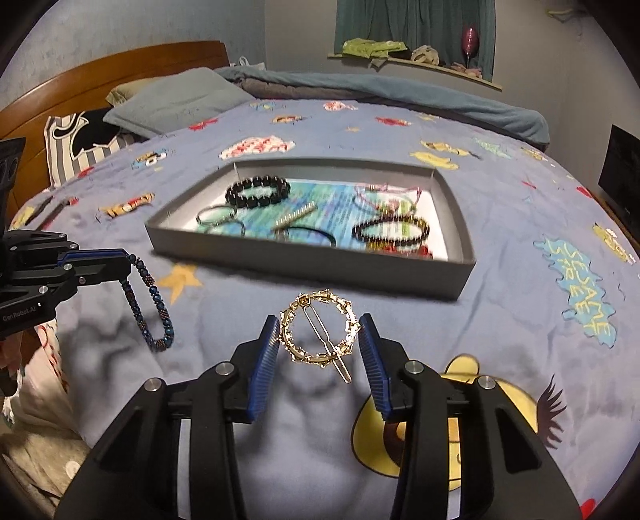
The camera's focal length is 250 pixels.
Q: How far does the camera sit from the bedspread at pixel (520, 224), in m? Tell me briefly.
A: I'd say 0.24m.
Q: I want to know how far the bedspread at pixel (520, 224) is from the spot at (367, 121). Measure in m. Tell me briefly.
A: Somewhere around 0.59m.
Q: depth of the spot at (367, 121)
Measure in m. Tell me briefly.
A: 0.67m.
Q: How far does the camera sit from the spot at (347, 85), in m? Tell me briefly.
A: Approximately 0.96m.
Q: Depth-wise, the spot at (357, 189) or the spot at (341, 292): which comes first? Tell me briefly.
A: Should be the spot at (341, 292).
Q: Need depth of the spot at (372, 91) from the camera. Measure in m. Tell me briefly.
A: About 0.95m.
